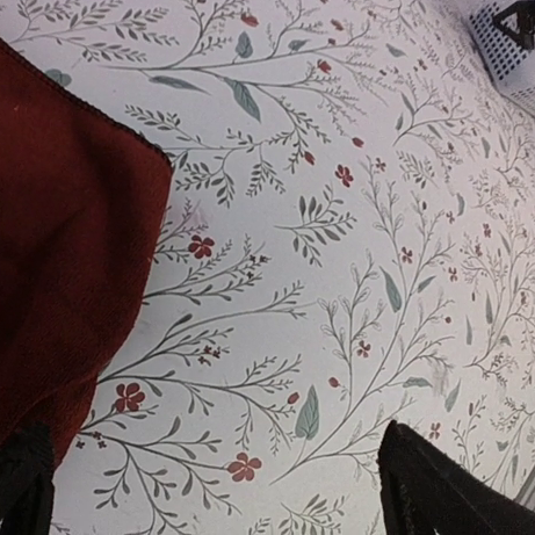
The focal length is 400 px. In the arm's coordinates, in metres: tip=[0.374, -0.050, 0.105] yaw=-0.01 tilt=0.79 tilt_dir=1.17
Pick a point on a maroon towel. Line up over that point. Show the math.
Maroon towel: at (6, 207)
Spot straight below the gripper: (144, 406)
Offset right in the picture ≈ -0.076 m
Offset up in the picture ≈ 0.093 m
Picture right, in the arm's axes = (cos(yaw), sin(yaw)) = (cos(-0.01), sin(-0.01)) = (1.000, -0.010)
Picture up, in the arm's axes = (-sin(yaw), cos(yaw)) = (0.010, 1.000)
Move = offset right × picture right + offset up × picture up = -0.076 × (1.000, -0.010) + 0.093 × (0.010, 1.000) = (-0.075, 0.094) m
New position = tip + move = (0.374, -0.050) + (-0.075, 0.094) = (0.299, 0.044) m
Length of the move = √((-0.075)² + 0.094²) = 0.120 m
Lined up before the move (within 0.02 m)? 0.120 ≥ 0.02, so no
